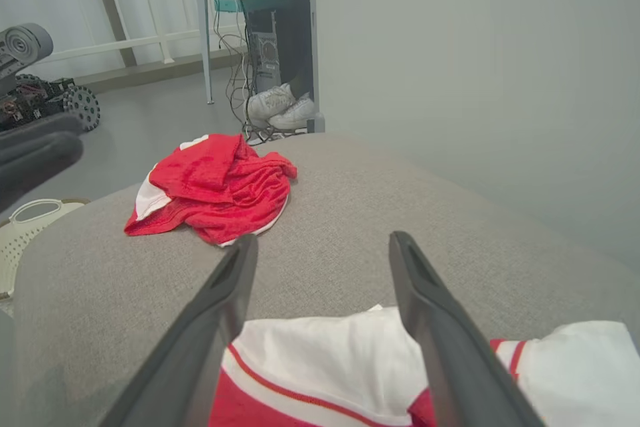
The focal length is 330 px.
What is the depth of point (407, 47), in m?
0.68
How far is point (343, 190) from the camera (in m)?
0.41
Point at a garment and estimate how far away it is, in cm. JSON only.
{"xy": [215, 188], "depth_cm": 35.3}
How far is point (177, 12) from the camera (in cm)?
195.5
